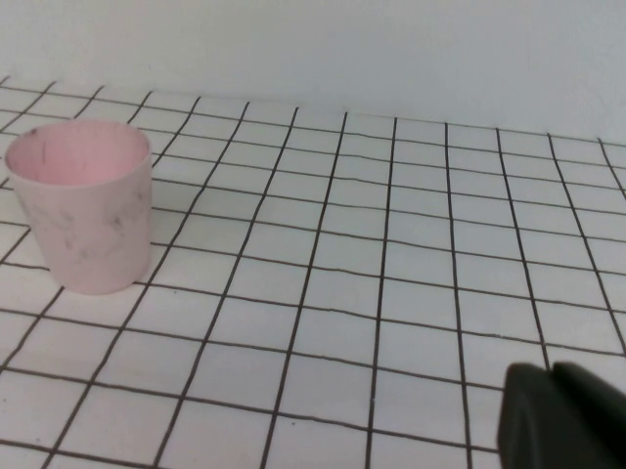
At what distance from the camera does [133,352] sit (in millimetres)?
323

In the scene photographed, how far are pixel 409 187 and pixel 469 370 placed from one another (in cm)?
18.5

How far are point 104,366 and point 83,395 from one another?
1.9cm

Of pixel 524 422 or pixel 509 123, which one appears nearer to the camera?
pixel 524 422

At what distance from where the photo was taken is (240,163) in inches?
18.98

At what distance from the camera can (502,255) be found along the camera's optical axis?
1.366 feet

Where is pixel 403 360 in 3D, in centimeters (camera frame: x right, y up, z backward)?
(5.2, -6.4, -33.4)

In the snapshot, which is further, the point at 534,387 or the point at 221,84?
the point at 221,84

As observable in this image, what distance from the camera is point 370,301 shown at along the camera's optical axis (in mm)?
368

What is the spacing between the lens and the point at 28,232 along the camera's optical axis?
39.4 cm

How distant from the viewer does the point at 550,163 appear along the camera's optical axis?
523 mm

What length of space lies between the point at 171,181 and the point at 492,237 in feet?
0.797

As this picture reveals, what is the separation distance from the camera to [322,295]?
0.369m

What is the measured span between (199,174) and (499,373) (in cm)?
26.6

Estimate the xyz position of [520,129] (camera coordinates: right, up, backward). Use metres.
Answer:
(0.198, 0.111, -0.565)

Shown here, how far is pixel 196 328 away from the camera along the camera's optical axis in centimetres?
33.9

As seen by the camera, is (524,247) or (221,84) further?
(221,84)

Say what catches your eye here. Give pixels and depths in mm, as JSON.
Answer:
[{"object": "cup", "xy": [84, 205], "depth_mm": 304}]
